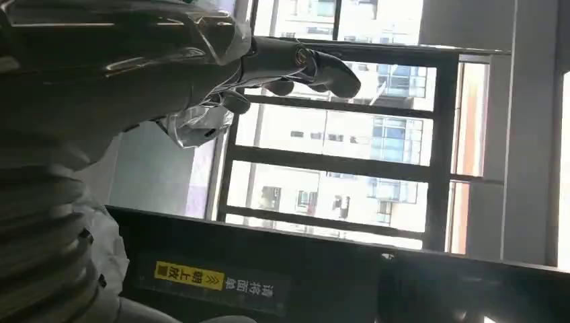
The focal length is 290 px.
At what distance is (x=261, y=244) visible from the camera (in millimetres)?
344

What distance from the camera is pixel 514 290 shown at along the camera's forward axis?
304mm

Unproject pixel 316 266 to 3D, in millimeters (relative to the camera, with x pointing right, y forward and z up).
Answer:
(30, 330, -118)

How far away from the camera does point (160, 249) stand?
0.36 meters

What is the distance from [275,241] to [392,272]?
13.6cm

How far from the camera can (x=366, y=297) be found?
1.047ft

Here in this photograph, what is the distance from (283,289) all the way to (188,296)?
121 millimetres

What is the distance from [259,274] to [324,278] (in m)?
0.08

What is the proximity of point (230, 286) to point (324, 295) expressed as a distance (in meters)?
0.11

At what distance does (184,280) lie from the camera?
35.5cm

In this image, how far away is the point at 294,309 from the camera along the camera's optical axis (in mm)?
329

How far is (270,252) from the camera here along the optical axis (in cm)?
34.1

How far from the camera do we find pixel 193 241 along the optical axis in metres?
0.36

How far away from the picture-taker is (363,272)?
0.32 m

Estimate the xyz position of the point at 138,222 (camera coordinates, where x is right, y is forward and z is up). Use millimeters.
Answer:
(-198, 373, -77)

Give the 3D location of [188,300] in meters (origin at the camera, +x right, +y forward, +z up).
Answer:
(-0.125, 0.351, -0.169)

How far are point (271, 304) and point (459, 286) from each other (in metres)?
0.21

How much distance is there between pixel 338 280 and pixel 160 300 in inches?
8.79
